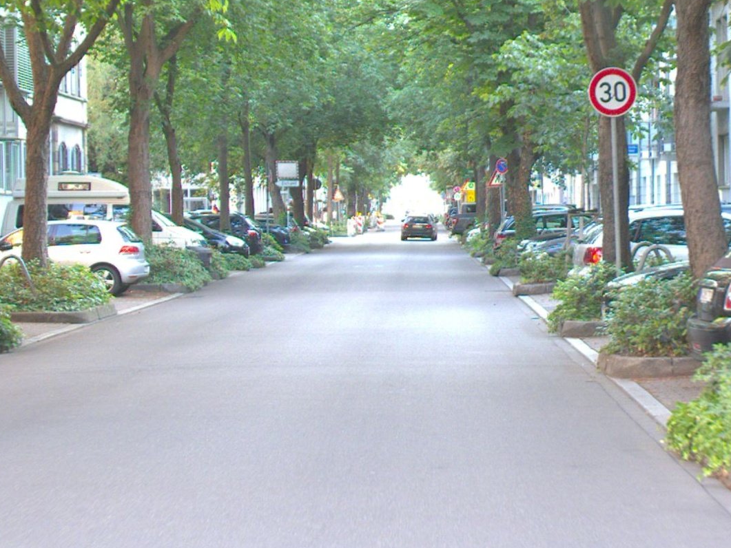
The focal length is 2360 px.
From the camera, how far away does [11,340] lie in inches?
1065

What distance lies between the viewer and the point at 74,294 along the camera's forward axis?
34.7m

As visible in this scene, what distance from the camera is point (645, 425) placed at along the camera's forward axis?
16486 millimetres

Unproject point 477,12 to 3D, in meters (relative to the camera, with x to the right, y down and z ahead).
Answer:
(2.62, -6.12, 55.37)

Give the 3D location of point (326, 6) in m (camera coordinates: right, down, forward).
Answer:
(-0.96, -6.62, 58.68)

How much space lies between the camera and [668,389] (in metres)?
19.8

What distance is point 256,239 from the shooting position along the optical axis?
66.7 metres

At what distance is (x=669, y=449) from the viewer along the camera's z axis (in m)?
14.8

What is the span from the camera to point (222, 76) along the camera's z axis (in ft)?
198

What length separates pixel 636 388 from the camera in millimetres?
19976

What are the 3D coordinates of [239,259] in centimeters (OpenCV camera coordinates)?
(-305, -35, 5728)

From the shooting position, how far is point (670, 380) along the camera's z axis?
20.6 meters

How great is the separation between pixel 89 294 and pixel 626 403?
17.6m
